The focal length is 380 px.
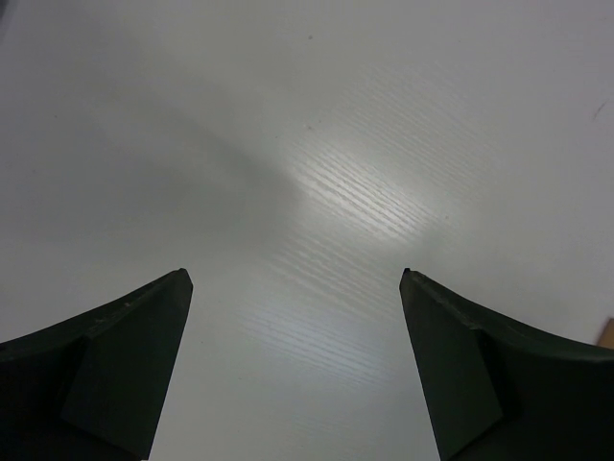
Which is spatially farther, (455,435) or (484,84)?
(484,84)

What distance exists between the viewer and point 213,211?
23.0cm

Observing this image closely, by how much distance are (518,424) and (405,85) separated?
20.9 centimetres

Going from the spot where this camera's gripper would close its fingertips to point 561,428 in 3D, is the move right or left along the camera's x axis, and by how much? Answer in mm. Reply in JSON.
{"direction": "right", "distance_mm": 46}

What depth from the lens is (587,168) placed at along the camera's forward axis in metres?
0.277

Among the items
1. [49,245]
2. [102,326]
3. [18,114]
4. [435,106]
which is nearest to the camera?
[102,326]

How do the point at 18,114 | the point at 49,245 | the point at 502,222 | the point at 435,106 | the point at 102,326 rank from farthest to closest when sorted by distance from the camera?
the point at 502,222 → the point at 435,106 → the point at 49,245 → the point at 18,114 → the point at 102,326

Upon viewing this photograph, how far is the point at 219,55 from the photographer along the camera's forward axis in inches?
8.15

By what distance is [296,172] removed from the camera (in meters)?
0.234

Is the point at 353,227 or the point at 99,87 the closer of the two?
the point at 99,87

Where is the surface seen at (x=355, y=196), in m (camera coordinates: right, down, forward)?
(0.029, -0.023, 0.246)

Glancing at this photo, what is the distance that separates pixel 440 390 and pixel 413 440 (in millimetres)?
259

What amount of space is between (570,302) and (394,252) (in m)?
0.171

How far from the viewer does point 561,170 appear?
10.74 inches

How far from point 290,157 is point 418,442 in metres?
0.265

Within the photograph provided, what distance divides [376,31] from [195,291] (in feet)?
0.639

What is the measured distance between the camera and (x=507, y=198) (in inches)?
10.62

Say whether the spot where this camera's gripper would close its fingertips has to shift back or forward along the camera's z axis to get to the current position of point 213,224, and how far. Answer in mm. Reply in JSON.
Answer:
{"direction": "forward", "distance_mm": 83}

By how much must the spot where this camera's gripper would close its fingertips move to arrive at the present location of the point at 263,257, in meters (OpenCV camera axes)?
(-0.024, -0.001, 0.096)

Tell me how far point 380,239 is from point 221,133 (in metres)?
0.125

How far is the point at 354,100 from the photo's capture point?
0.229 m

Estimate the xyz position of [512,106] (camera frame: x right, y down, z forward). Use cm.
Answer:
(13.6, -8.4, 25.1)

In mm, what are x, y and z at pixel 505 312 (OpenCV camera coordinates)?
(156, 65, 299)

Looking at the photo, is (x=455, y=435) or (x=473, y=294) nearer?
(x=455, y=435)

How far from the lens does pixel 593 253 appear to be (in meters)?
0.301

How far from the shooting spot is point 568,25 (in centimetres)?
24.3

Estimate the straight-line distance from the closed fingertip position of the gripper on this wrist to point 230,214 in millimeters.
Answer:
98
